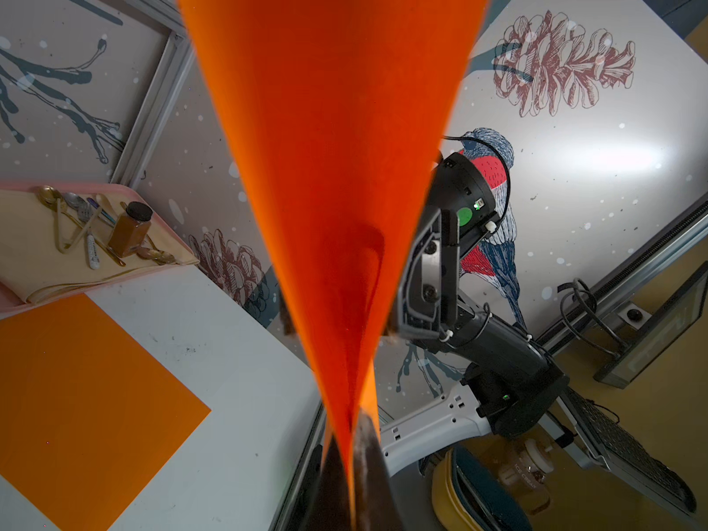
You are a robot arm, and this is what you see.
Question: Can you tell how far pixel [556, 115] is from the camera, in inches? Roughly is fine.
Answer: 22 in

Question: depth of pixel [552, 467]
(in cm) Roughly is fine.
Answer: 76 cm

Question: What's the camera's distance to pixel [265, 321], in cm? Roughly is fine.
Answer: 81 cm

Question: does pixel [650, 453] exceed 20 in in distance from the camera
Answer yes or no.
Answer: yes

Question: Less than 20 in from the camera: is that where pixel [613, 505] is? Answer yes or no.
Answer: no

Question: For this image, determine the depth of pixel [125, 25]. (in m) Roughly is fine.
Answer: 0.56 m

